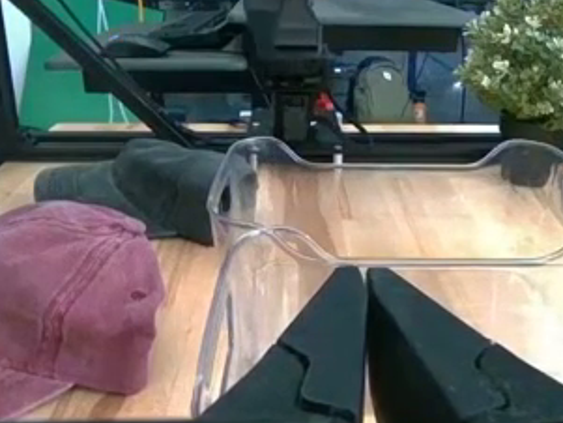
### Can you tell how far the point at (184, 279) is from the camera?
505 mm.

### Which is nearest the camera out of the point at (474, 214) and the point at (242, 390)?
The point at (242, 390).

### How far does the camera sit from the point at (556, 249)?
541 mm.

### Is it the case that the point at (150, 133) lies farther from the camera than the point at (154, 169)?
Yes.

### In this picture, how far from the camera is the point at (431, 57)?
1094 mm.

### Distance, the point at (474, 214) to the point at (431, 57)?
557 mm.

